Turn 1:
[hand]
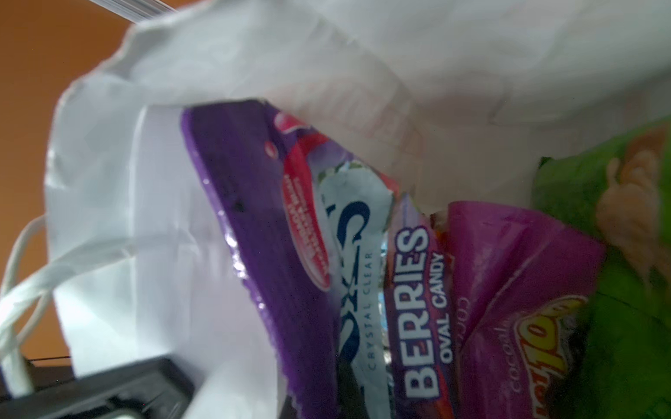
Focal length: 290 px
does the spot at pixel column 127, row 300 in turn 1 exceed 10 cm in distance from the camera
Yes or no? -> No.
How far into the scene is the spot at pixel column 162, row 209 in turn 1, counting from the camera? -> 7.7 cm.
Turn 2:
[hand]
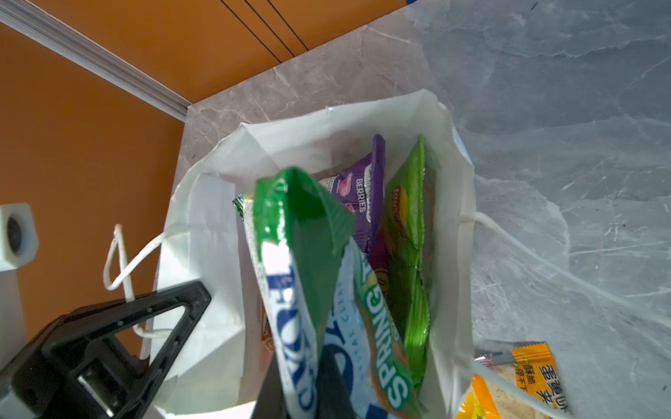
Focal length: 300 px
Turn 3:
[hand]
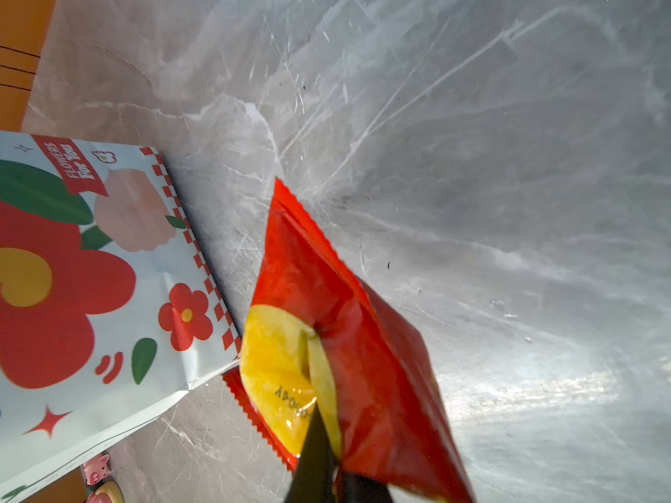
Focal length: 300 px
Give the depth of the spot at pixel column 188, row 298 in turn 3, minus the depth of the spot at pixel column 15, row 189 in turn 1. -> -21.2 cm.
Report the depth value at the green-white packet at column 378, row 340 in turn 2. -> 12.0 cm.
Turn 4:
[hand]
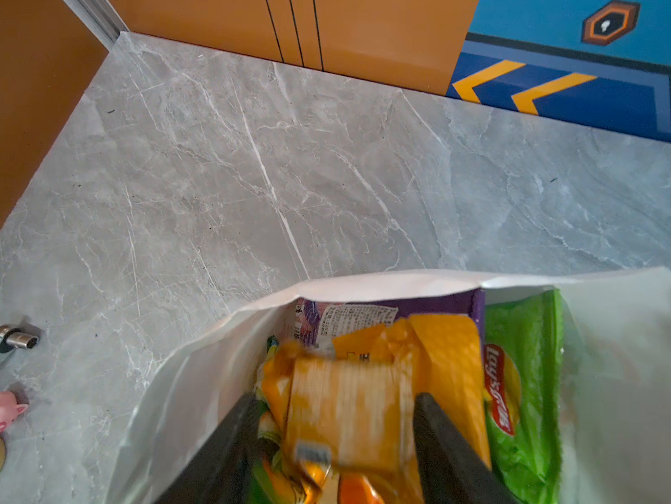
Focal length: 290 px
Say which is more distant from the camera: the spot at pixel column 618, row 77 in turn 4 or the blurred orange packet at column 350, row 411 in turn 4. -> The spot at pixel column 618, row 77 in turn 4.
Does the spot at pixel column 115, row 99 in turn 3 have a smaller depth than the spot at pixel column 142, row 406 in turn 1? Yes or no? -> No.
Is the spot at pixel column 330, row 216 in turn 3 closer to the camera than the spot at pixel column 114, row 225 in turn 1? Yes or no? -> No.
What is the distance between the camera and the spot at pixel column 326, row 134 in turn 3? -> 19.6 cm.
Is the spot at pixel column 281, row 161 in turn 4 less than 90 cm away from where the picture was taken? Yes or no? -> Yes.
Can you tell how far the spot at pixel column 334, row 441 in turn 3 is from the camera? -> 6.8 cm.
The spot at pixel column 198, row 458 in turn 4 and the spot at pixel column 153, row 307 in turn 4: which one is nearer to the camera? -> The spot at pixel column 198, row 458 in turn 4.
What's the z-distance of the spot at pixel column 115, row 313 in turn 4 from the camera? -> 38.1 cm.
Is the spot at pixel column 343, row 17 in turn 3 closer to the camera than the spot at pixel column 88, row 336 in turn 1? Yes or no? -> No.
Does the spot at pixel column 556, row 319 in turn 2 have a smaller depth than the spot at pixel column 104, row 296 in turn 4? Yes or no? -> Yes.
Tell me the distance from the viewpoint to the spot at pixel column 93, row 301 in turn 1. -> 7.1 cm.
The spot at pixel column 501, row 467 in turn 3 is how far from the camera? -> 17.0 cm.
